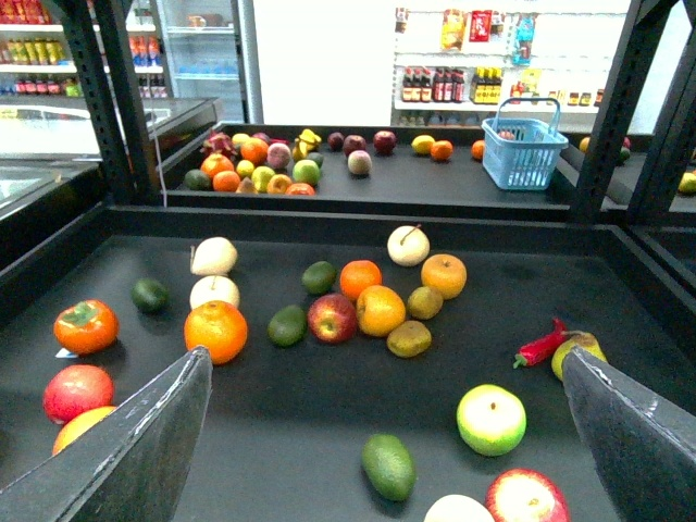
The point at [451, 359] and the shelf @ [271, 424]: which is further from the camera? The point at [451, 359]
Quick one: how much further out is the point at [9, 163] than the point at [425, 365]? 36.4 centimeters
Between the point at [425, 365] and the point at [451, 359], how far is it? 4.7 centimeters
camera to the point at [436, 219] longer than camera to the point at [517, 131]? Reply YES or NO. NO
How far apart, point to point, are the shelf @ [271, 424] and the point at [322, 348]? 16.5 centimeters
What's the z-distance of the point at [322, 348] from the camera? 72.0 centimeters
